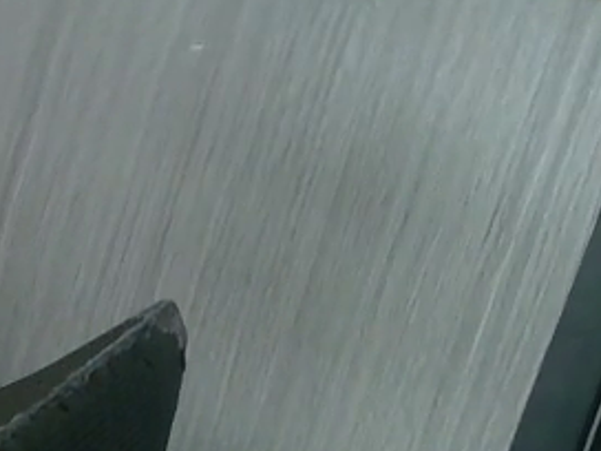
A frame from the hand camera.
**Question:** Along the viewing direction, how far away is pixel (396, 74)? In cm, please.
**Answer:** Roughly 34.4 cm from the viewpoint.

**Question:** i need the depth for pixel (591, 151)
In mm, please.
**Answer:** 337 mm, roughly.

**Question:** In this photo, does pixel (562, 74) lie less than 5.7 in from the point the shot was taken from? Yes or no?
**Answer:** No

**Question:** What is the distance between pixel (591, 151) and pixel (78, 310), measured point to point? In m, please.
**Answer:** ~0.218 m

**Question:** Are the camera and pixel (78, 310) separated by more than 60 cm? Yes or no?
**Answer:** No

